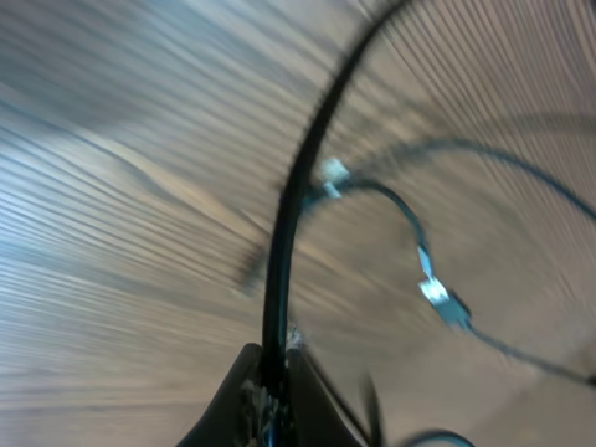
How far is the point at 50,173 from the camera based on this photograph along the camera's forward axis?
0.179m

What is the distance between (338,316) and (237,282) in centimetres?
12.0

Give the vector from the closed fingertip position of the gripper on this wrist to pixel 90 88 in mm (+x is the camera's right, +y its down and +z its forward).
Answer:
(-83, -91, 71)

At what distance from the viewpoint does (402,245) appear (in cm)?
33.4

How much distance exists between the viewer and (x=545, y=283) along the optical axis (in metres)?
0.521

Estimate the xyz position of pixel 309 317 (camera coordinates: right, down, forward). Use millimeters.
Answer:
(9, 79, 343)

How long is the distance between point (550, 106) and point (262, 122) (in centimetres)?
22.9

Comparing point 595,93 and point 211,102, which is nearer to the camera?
point 211,102

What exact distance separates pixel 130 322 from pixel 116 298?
1.01 inches

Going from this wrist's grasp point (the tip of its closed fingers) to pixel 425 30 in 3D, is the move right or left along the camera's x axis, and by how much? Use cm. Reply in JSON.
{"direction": "right", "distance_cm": 7.4}

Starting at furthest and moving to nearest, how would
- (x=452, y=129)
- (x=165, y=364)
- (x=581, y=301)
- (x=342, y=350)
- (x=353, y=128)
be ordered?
(x=581, y=301) > (x=342, y=350) > (x=165, y=364) > (x=452, y=129) > (x=353, y=128)

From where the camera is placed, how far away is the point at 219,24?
173 mm

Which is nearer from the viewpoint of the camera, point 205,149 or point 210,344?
point 205,149

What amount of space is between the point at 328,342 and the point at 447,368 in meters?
0.269

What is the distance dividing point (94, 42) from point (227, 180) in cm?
9.3

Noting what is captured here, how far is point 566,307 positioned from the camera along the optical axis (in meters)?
0.617

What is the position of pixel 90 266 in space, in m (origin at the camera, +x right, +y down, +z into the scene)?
(-0.116, 0.024, 0.219)

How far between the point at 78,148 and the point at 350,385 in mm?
395

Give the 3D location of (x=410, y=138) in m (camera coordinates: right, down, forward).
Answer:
(0.072, -0.055, 0.264)

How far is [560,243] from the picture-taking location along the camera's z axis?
46.6cm

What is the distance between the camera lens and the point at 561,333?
693 mm

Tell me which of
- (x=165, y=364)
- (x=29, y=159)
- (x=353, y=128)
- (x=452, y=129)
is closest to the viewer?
(x=29, y=159)

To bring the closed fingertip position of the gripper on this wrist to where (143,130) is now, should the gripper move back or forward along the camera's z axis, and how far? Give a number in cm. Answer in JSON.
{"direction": "forward", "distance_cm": 9.1}

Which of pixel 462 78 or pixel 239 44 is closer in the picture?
pixel 239 44

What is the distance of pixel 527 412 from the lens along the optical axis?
834 mm

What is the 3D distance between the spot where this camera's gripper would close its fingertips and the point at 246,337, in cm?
23.7

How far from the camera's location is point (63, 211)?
0.193 metres
